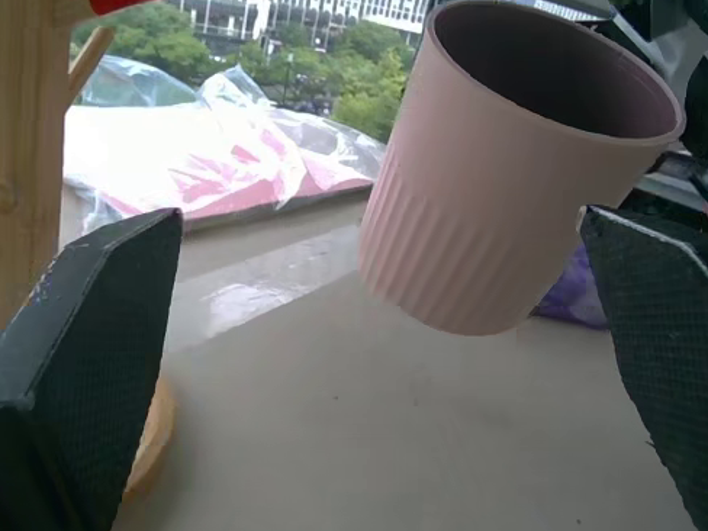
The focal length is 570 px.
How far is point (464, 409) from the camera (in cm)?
30.5
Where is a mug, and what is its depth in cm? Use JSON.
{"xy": [444, 219], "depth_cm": 18.7}
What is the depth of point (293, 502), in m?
0.228
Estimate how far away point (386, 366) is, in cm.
32.8
